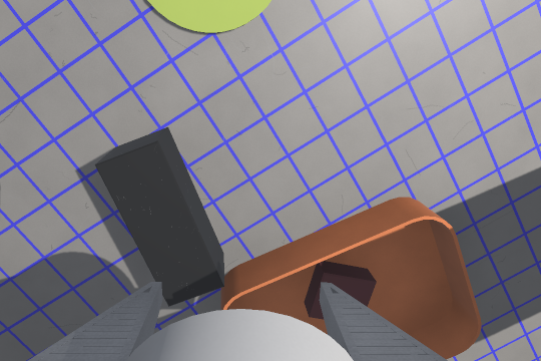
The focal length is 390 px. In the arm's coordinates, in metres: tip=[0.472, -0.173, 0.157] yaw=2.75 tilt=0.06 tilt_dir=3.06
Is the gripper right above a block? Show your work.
Block: pixel (164, 216)
Where the gripper would land: (233, 199)
Error right in the image ≈ -0.042 m
Error up in the image ≈ 0.007 m, after correcting for the viewing angle (in raw pixels, the point is below the landing spot)
Image right, in the arm's axes = (cos(yaw), sin(yaw)) = (cos(2.75), sin(2.75)) = (-0.924, 0.382)
Image up, in the arm's axes = (-sin(yaw), cos(yaw)) = (-0.382, -0.924)
Move = error right × image right + error up × image up = -0.042 × (-0.924, 0.382) + 0.007 × (-0.382, -0.924) = (0.036, -0.023) m
New position = tip + move = (0.472, -0.173) + (0.036, -0.023) = (0.508, -0.196) m
Distance to move = √(0.036² + (-0.023)²) = 0.043 m
Lined up (within 0.02 m)? 0.043 ≥ 0.02, so no
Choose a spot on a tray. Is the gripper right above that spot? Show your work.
Tray: pixel (396, 260)
Where the gripper would land: (233, 199)
Error right in the image ≈ 0.121 m
Error up in the image ≈ -0.050 m
Image right, in the arm's axes = (cos(yaw), sin(yaw)) = (cos(2.75), sin(2.75)) = (-0.924, 0.382)
Image up, in the arm's axes = (-sin(yaw), cos(yaw)) = (-0.382, -0.924)
Move = error right × image right + error up × image up = 0.121 × (-0.924, 0.382) + (-0.050) × (-0.382, -0.924) = (-0.093, 0.092) m
New position = tip + move = (0.472, -0.173) + (-0.093, 0.092) = (0.379, -0.081) m
Distance to move = √((-0.093)² + 0.092²) = 0.131 m
Lined up (within 0.02 m)? 0.131 ≥ 0.02, so no
